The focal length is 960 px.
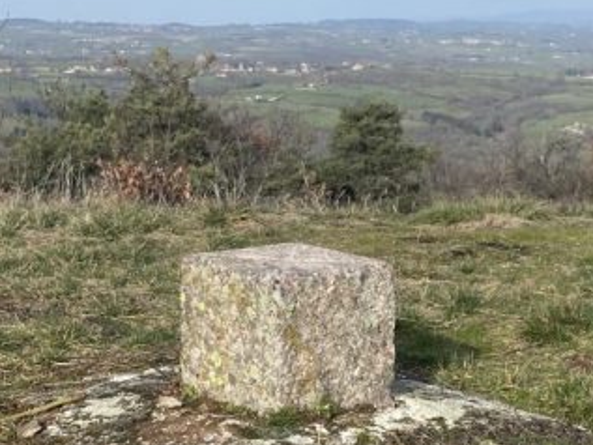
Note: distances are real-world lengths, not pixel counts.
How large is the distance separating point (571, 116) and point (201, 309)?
217 feet

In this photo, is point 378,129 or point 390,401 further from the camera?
point 378,129

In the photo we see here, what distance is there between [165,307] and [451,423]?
8.09ft

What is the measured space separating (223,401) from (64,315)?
2059 millimetres

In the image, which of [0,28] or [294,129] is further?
[294,129]

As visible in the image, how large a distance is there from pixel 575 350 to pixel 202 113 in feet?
92.7

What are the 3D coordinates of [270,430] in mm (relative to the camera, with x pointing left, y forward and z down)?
(97, 3506, 769)

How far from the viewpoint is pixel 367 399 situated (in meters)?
3.72

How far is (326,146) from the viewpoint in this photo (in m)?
33.8

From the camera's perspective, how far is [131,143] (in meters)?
30.4

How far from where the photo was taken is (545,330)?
5.24 metres

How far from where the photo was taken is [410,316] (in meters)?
5.69

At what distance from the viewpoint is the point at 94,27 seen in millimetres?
71378

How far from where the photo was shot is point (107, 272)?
6.50 m

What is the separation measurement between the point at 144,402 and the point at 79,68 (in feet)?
98.5

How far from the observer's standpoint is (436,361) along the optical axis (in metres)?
4.78

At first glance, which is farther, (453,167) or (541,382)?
(453,167)

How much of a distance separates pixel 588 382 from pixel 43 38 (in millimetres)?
51231

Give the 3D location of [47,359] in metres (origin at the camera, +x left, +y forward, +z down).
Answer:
(1.19, 4.55, 0.66)

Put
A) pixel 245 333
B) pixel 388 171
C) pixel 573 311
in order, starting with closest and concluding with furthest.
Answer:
pixel 245 333 < pixel 573 311 < pixel 388 171

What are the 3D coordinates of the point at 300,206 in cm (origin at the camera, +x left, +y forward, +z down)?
(-4, 1019, -17)

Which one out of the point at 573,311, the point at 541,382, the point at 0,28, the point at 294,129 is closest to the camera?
the point at 541,382

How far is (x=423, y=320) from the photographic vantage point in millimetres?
5616
